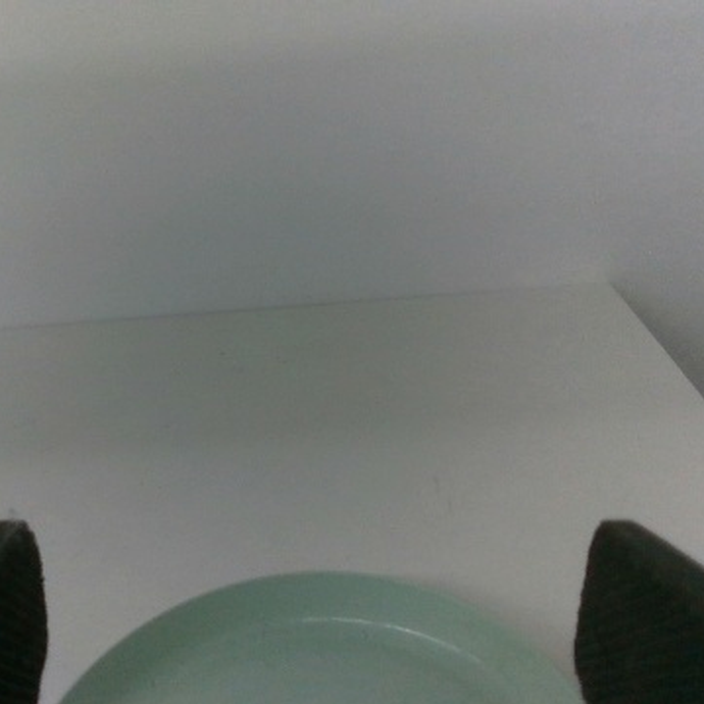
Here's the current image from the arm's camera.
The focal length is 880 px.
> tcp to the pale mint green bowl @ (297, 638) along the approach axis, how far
19.2 cm from the fingertips.
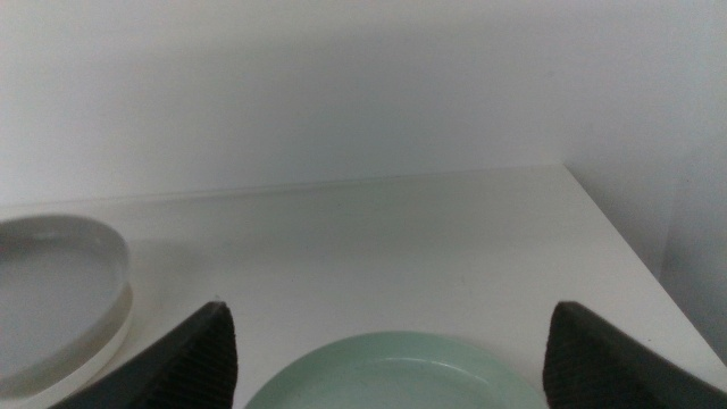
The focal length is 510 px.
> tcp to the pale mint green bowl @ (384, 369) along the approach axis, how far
19.1 cm from the fingertips.
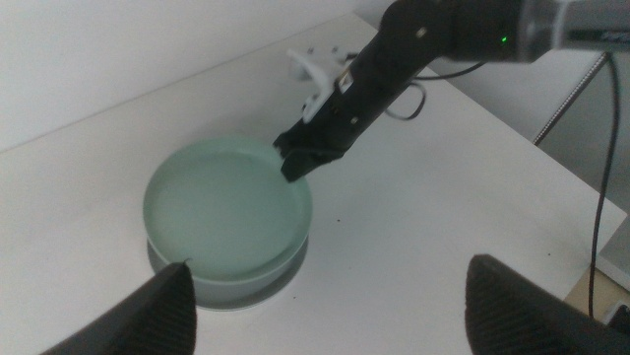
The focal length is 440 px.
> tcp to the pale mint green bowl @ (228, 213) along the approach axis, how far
34.9 cm from the fingertips.
